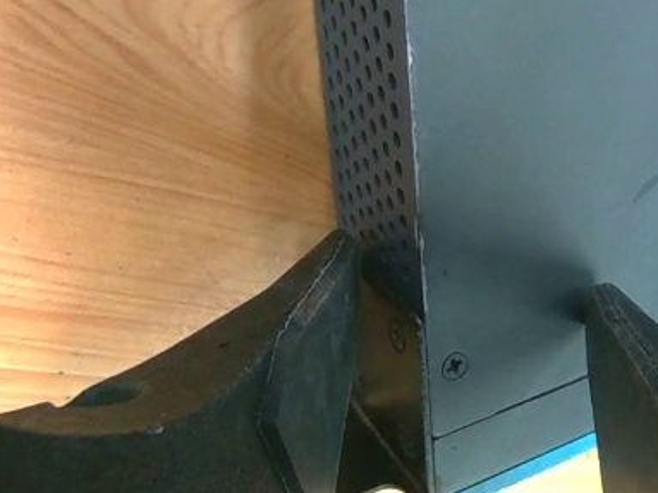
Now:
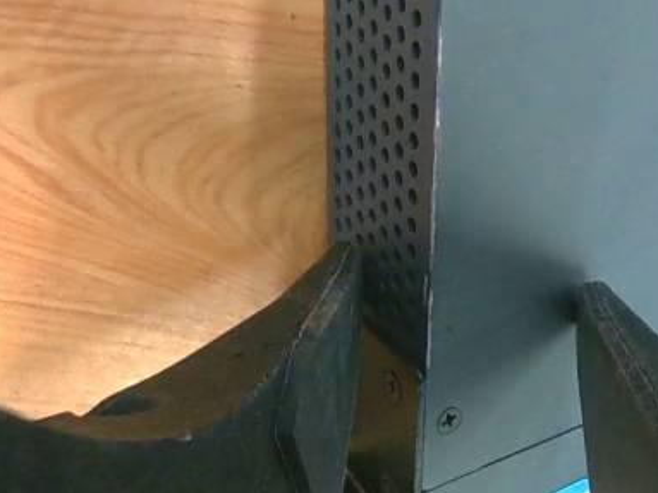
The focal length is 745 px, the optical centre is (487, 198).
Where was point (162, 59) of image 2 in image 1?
out of view
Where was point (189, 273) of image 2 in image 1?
[271, 156]
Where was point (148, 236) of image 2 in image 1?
[231, 117]
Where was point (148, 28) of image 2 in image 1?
out of view
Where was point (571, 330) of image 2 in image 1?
on the gripper
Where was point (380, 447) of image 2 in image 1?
on the gripper
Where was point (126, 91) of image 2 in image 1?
out of view
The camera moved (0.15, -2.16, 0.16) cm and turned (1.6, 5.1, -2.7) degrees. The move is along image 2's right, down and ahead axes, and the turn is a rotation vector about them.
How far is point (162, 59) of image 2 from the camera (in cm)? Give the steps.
Match in image 1: out of view, so can't triangulate
Estimated depth ≈ 13.2 cm
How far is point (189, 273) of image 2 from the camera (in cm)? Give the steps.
Match in image 1: (271, 156)
Lens distortion: small
Corrected for the turn = (271, 156) rotated by (-1.6, -5.1, 2.7) degrees = (199, 164)
Shift in y = 164 - 273 = -109 px
Pixels from centre = 164 - 198 = -34 px
Depth = (focal length × move down - pixels from centre × move ahead) / shift = (745 × (-2.16) - (-34) × 0.16) / (-109) = (-1609.2 - (-5.44)) / (-109) = -1603.76 / (-109) = 14.7 cm
